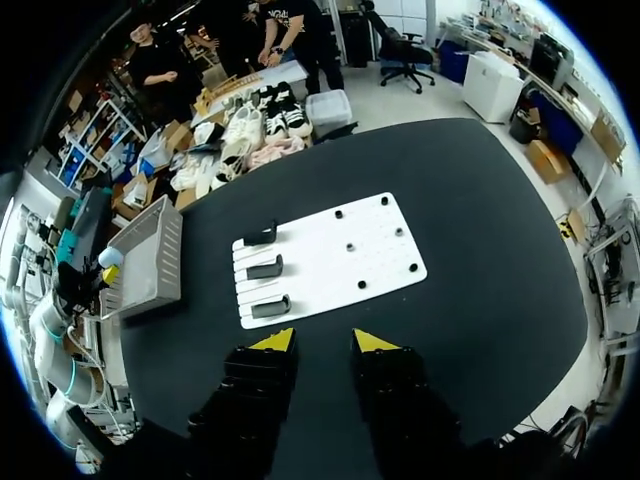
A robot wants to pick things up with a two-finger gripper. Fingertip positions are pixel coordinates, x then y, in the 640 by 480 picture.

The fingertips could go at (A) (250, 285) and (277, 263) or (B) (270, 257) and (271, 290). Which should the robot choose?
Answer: B

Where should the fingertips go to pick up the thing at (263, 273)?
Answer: [[268, 260], [272, 285]]

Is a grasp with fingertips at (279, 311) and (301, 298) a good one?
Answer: No

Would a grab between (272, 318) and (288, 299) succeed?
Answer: No

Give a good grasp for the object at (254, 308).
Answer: [[273, 296], [279, 323]]

